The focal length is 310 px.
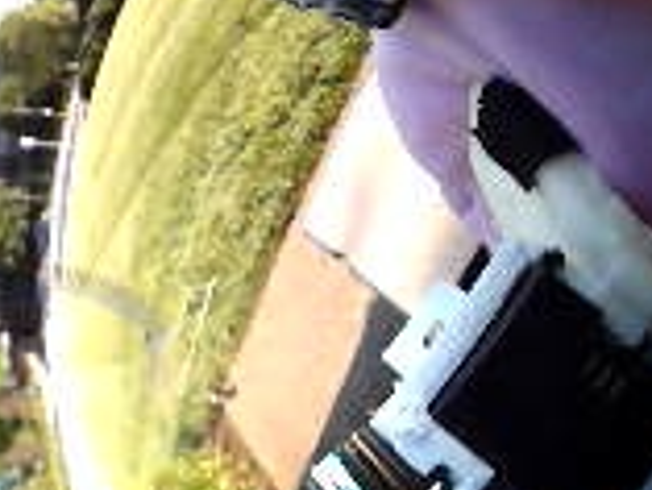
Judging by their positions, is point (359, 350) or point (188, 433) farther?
point (188, 433)

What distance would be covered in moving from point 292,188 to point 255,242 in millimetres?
382

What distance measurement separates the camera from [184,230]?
240.3cm

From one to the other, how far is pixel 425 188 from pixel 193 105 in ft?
8.438

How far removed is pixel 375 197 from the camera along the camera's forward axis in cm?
65.2

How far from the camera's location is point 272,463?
1555 mm

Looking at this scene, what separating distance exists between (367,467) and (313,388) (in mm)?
1076

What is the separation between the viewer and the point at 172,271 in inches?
99.48

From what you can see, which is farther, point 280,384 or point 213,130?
point 213,130

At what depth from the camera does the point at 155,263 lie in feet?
9.259

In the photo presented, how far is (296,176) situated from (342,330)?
0.787 metres

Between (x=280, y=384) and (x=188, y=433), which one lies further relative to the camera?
(x=188, y=433)

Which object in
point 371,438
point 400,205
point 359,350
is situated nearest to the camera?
point 371,438

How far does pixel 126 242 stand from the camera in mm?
3562

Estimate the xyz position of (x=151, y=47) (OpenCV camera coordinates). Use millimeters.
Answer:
(-2281, -2815, 3659)

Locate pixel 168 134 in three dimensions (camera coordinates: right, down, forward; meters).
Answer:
(-1.492, -1.119, 2.837)

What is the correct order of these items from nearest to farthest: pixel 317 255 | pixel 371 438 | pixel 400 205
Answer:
pixel 371 438
pixel 400 205
pixel 317 255

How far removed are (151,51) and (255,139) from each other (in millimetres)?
3314

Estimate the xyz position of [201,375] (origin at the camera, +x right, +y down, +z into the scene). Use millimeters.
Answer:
(-933, 951, 2101)

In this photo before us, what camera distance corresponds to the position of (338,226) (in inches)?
28.09

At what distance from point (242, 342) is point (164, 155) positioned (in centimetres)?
210.5

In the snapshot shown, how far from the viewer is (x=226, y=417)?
6.235 ft

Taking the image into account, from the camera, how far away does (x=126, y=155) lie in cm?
371.7
